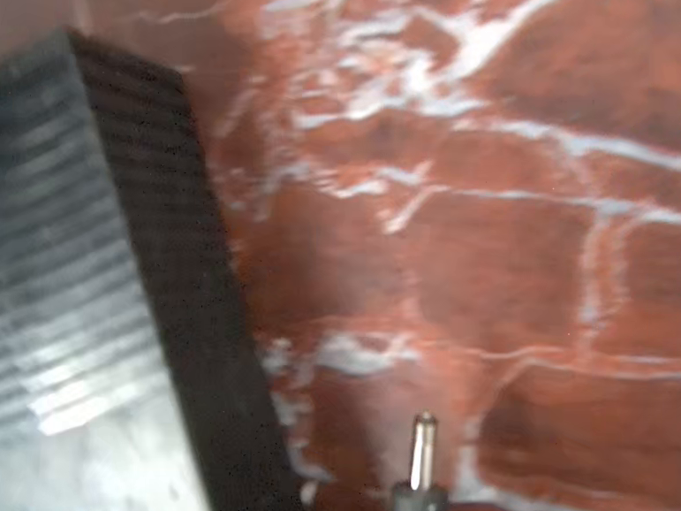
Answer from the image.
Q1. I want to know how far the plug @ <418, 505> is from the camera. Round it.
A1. The depth is 0.08 metres.

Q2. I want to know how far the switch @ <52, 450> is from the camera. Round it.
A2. The depth is 0.09 metres.

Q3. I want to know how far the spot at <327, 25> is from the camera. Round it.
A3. The depth is 0.11 metres.

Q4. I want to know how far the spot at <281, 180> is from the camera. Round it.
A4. The depth is 0.11 metres.

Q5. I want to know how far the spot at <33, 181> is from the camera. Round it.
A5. The depth is 0.09 metres.

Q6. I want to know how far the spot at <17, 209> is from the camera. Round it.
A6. The depth is 0.09 metres.

